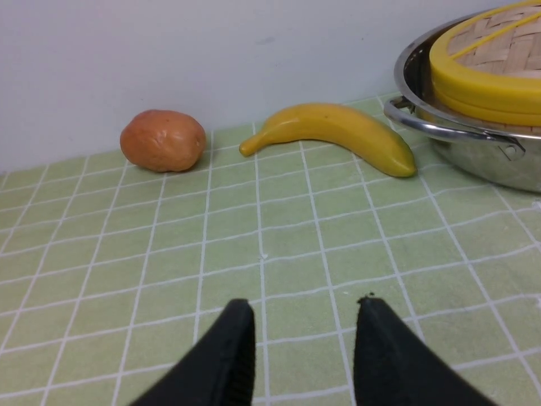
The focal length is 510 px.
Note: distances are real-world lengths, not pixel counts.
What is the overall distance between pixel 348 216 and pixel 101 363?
0.211m

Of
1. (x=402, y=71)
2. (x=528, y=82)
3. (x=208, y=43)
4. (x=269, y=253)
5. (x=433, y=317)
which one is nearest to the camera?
(x=433, y=317)

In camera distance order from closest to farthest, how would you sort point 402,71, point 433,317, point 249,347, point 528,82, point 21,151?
point 249,347 < point 433,317 < point 528,82 < point 402,71 < point 21,151

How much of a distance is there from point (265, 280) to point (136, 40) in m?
0.311

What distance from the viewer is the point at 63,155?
610 millimetres

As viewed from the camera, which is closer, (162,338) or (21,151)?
(162,338)

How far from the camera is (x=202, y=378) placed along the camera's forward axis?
0.081 m

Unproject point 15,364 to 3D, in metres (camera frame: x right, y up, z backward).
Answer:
(-0.172, -0.109, -0.353)

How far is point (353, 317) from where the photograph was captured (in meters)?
0.325

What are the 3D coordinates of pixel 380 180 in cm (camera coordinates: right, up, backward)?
(9.8, 2.0, -44.7)

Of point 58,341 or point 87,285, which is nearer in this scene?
point 58,341

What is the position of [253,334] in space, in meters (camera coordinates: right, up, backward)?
(-0.004, -0.028, -0.106)

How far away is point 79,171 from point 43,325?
0.240 metres

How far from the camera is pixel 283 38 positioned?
21.51 inches

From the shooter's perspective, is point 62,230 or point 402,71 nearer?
point 402,71

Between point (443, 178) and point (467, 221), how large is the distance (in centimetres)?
6.0

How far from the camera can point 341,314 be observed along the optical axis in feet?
1.079

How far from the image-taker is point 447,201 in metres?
0.401

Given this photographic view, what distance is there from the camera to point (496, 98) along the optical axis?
1.157 ft

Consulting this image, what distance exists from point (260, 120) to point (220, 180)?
0.126 m

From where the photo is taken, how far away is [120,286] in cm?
40.0

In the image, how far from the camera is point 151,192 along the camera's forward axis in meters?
0.511

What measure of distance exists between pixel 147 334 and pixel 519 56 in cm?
33.0
